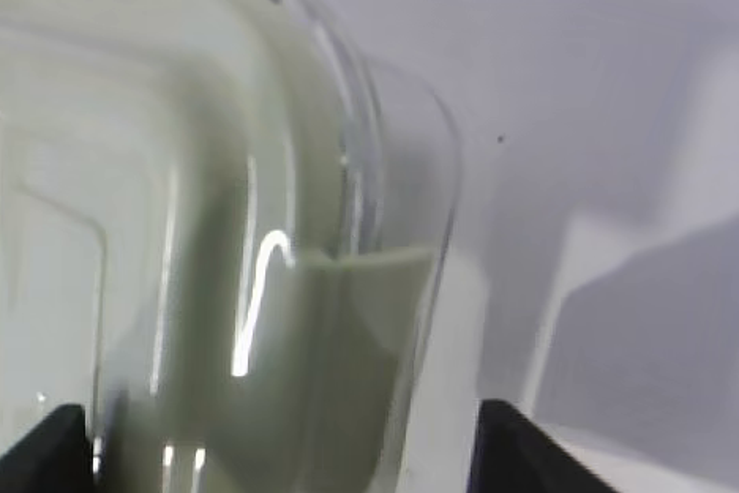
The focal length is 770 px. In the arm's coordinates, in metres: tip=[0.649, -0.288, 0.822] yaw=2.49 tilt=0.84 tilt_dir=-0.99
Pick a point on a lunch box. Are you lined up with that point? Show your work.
Lunch box: at (190, 307)
Going straight down, the gripper lands at: (278, 456)
Offset right in the image ≈ 0.009 m (as if seen from straight overhead; perspective puts the point's pixel left of the landing spot)
Offset up in the image ≈ 0.028 m
Image right, in the arm's axes = (cos(yaw), sin(yaw)) = (cos(2.49), sin(2.49)) = (-0.795, 0.606)
Image up, in the arm's axes = (-sin(yaw), cos(yaw)) = (-0.606, -0.795)
Move = offset right × image right + offset up × image up = 0.009 × (-0.795, 0.606) + 0.028 × (-0.606, -0.795) = (-0.024, -0.017) m
New position = tip + move = (0.649, -0.288) + (-0.024, -0.017) = (0.625, -0.305) m
Length of the move = √((-0.024)² + (-0.017)²) = 0.029 m
Lined up (within 0.02 m)? 0.029 ≥ 0.02, so no
